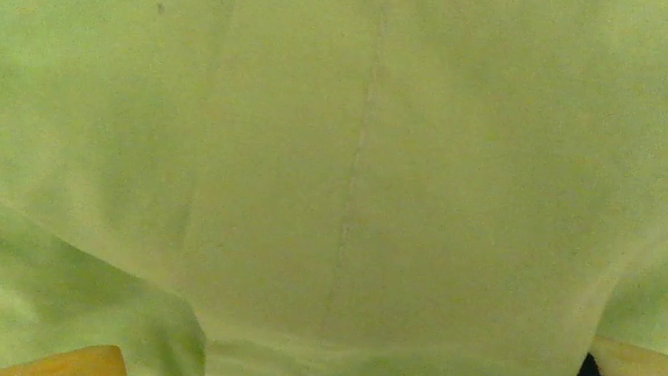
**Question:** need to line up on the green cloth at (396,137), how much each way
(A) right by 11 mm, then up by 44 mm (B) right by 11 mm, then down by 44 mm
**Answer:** (A) right by 11 mm, then up by 44 mm

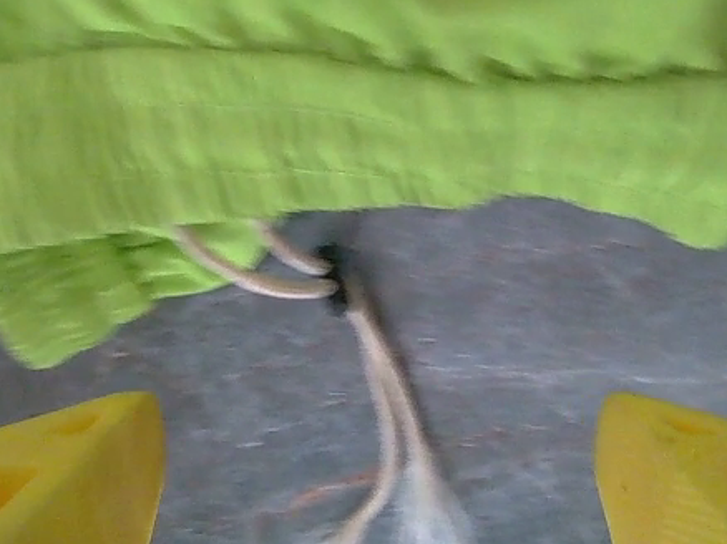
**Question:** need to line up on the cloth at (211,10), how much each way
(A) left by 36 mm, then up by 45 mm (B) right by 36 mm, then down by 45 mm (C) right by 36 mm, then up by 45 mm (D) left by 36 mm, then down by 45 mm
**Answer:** (A) left by 36 mm, then up by 45 mm

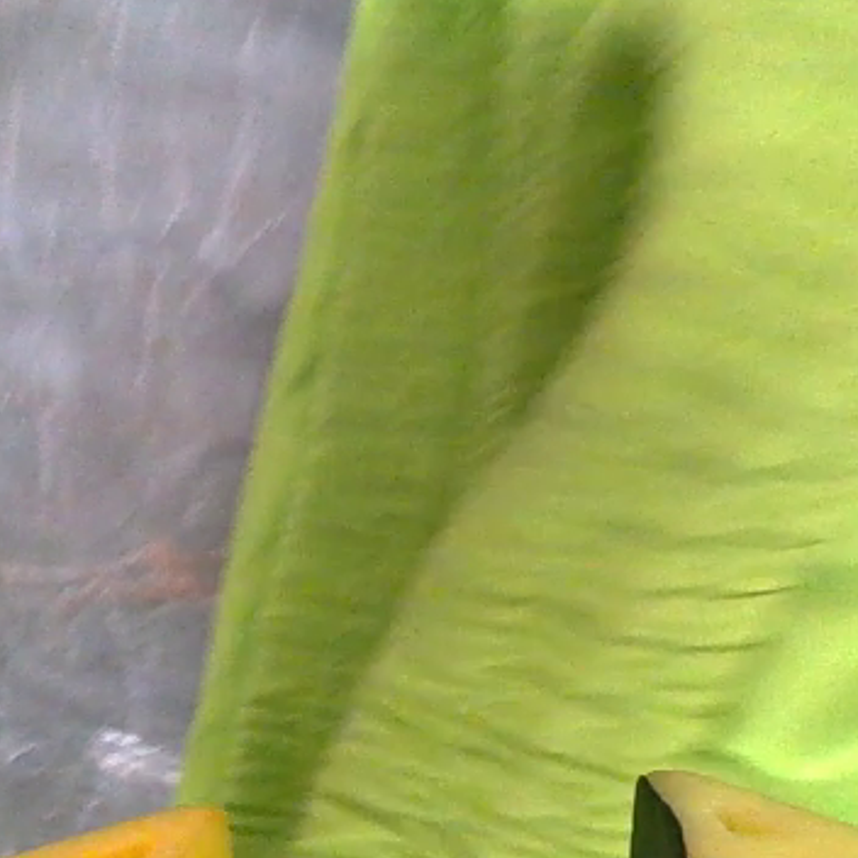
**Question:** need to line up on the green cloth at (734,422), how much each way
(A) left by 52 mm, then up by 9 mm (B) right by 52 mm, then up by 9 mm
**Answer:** (B) right by 52 mm, then up by 9 mm

